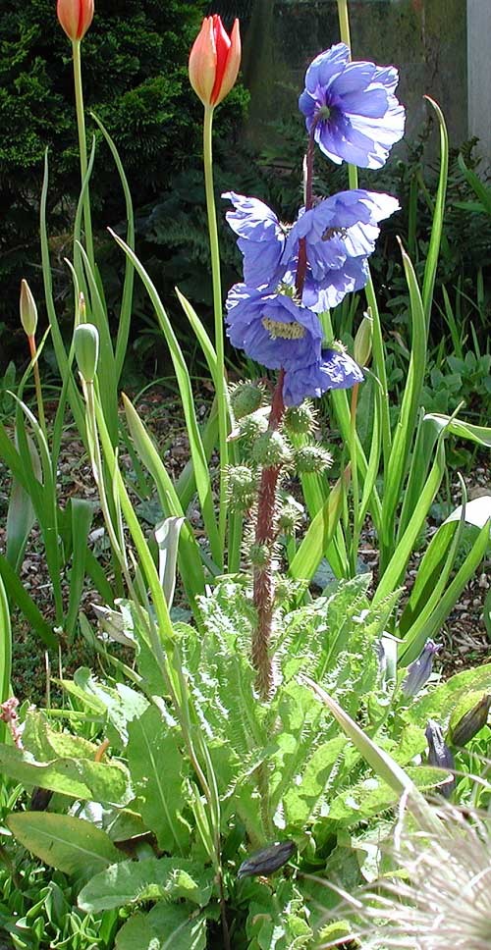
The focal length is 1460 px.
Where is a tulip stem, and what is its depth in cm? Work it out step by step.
Location: (218, 314)
Edges: (206, 105), (224, 541)
Apparent span = sqrt((224 - 206)^2 + (541 - 105)^2) = 436 px
Actual span ≈ 34.4 cm
Distance from the camera = focal length * actual span / apparent span = 1460 * 34.4 / 436 = 115.2 cm
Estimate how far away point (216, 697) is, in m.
0.990
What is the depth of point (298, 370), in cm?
86.8
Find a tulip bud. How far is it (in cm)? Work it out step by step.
Location: (214, 61)
Edges: (210, 104), (216, 14)
Apparent span = sqrt((216 - 210)^2 + (104 - 14)^2) = 90 px
Actual span ≈ 6.5 cm
Distance from the camera = focal length * actual span / apparent span = 1460 * 6.5 / 90 = 105.4 cm
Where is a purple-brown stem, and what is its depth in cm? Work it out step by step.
Location: (268, 498)
Edges: (260, 694), (311, 136)
Apparent span = sqrt((311 - 260)^2 + (694 - 136)^2) = 560 px
Actual span ≈ 35.8 cm
Distance from the camera = focal length * actual span / apparent span = 1460 * 35.8 / 560 = 93.3 cm
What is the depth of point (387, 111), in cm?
85.9
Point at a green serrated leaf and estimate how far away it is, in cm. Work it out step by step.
Location: (158, 778)
Edges: (146, 710), (174, 853)
Apparent span = sqrt((174 - 146)^2 + (853 - 710)^2) = 146 px
Actual span ≈ 9.3 cm
Distance from the camera = focal length * actual span / apparent span = 1460 * 9.3 / 146 = 93.0 cm
